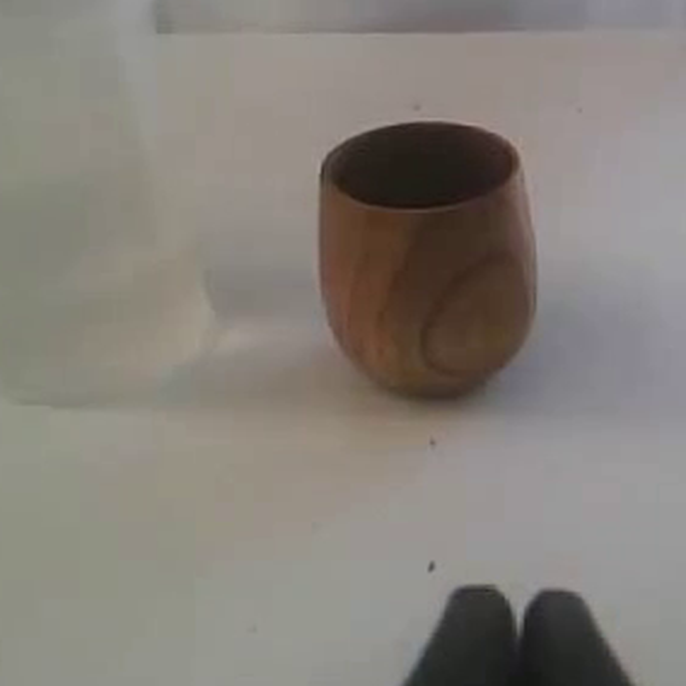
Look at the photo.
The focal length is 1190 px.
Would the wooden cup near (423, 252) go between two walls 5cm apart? No
